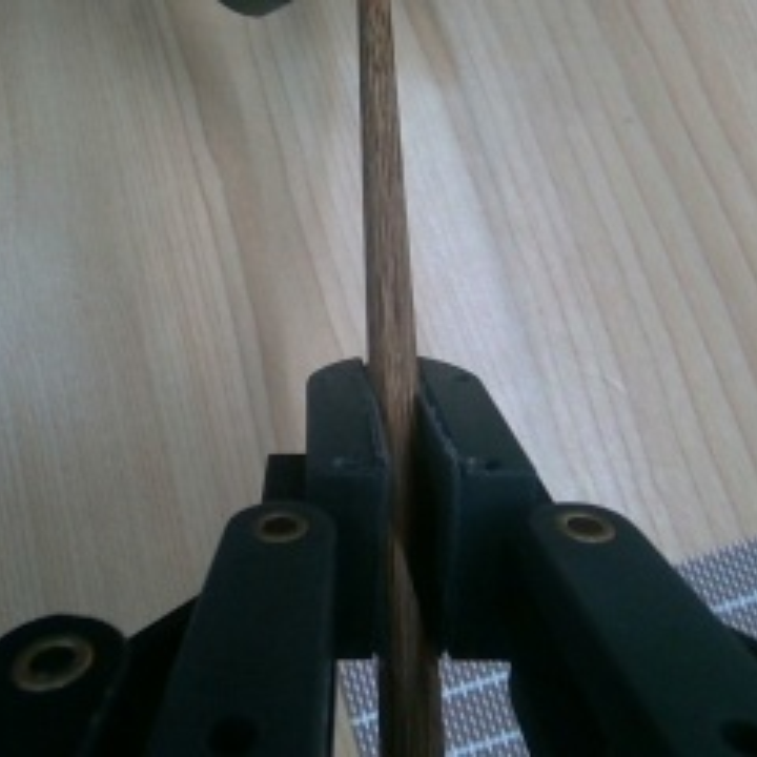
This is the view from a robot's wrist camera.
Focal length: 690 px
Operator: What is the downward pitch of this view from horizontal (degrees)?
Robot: About 76 degrees.
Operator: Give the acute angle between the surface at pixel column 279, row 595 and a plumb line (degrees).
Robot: About 35 degrees.
